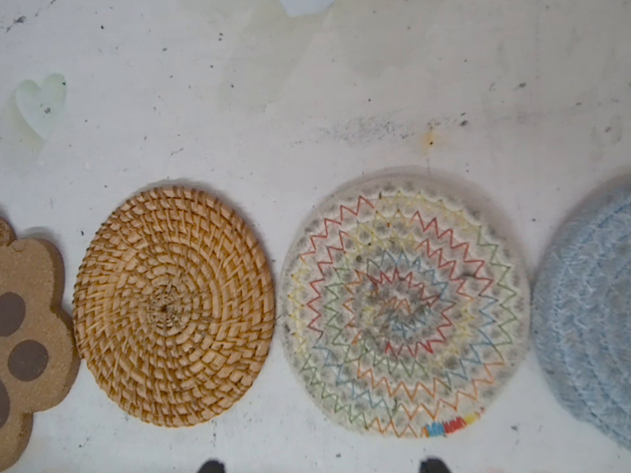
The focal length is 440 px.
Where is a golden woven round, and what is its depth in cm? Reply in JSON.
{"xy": [172, 288], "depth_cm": 21.4}
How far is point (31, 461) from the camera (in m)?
0.23
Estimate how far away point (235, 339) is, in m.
0.21
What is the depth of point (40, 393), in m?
0.23
